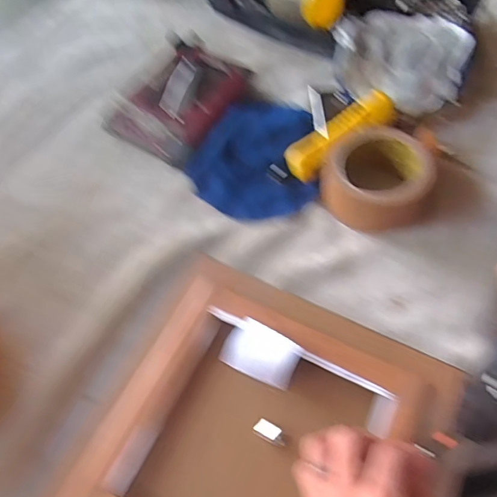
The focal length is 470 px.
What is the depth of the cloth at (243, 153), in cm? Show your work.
Edges: (192, 181), (317, 182)
Actual size ≈ 14.0 cm
Size in the image = √((317 − 192)² + (182 − 181)²) = 125 px
Distance from the camera = focal length × actual size ÷ size in the image = 470 × 14.0 ÷ 125 = 52.6 cm
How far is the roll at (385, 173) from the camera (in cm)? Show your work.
Edges: (319, 180), (436, 180)
Actual size ≈ 11.6 cm
Size in the image = 436 − 319 = 117 px
Distance from the camera = focal length × actual size ÷ size in the image = 470 × 11.6 ÷ 117 = 46.6 cm
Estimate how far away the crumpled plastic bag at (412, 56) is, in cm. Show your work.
Edges: (332, 59), (470, 59)
Actual size ≈ 16.3 cm
Size in the image = 470 − 332 = 138 px
Distance from the camera = focal length × actual size ÷ size in the image = 470 × 16.3 ÷ 138 = 55.5 cm
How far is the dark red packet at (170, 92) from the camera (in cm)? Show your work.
Edges: (194, 33), (116, 137)
Actual size ≈ 15.6 cm
Size in the image = √((194 − 116)² + (137 − 33)²) = 130 px
Distance from the camera = focal length × actual size ÷ size in the image = 470 × 15.6 ÷ 130 = 56.4 cm
